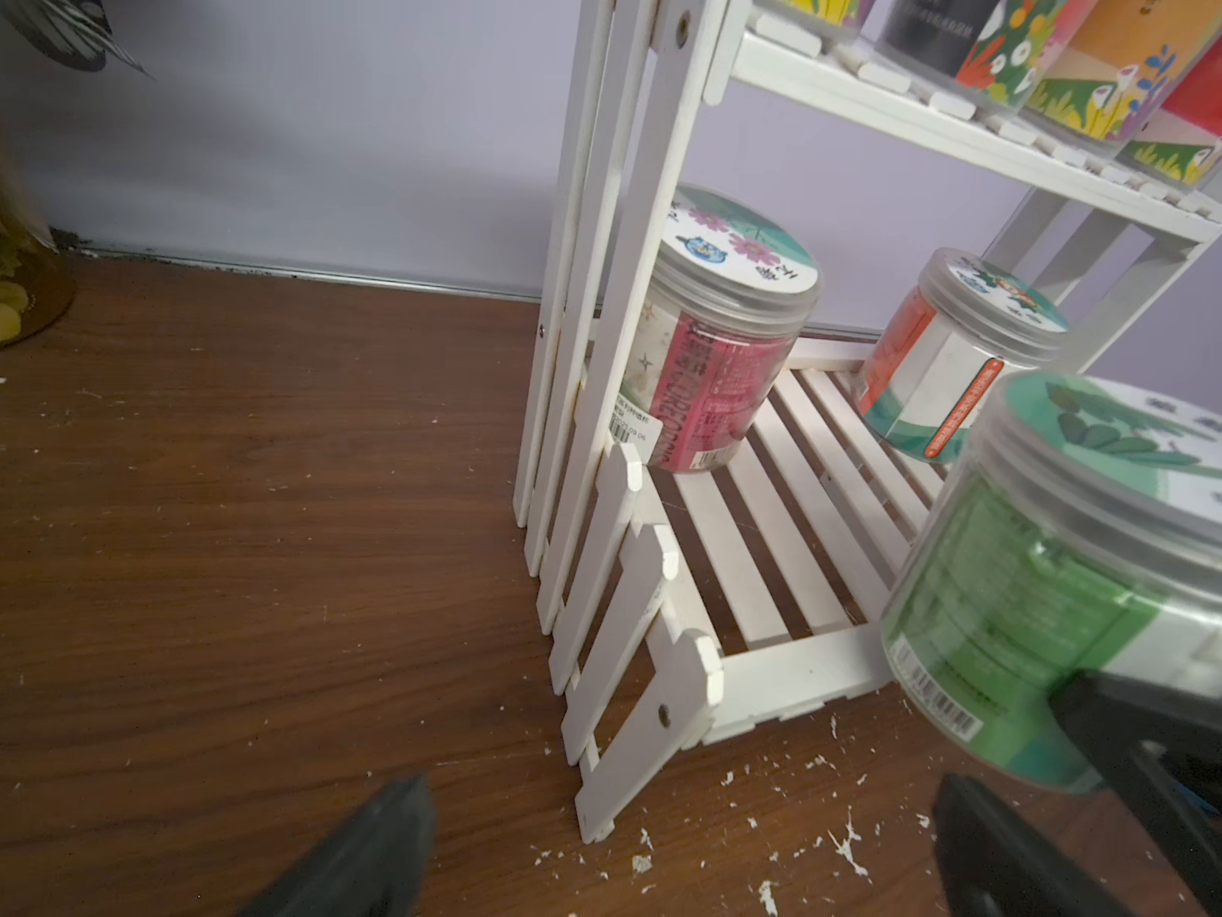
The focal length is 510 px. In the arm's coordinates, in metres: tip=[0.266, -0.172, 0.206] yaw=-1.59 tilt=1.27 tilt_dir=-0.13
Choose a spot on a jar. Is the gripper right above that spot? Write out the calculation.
Jar: at (1123, 571)
Spot straight below the gripper: below the picture
Gap right in the picture ~ 0.091 m
Gap up in the picture ~ 0.038 m
Picture right, in the arm's axes = (cos(yaw), sin(yaw)) = (cos(-1.59), sin(-1.59)) = (-0.019, -1.000)
Picture up, in the arm's axes = (-sin(yaw), cos(yaw)) = (1.000, -0.019)
Move = gap right * picture right + gap up * picture up = 0.091 * (-0.019, -1.000) + 0.038 * (1.000, -0.019) = (0.036, -0.092) m
Goal = tip + move = (0.266, -0.172) + (0.036, -0.092) = (0.302, -0.264) m
Length of the move = sqrt(0.036**2 + (-0.092)**2) = 0.099 m
Lined up (within 0.02 m)? 0.099 >= 0.02, so no
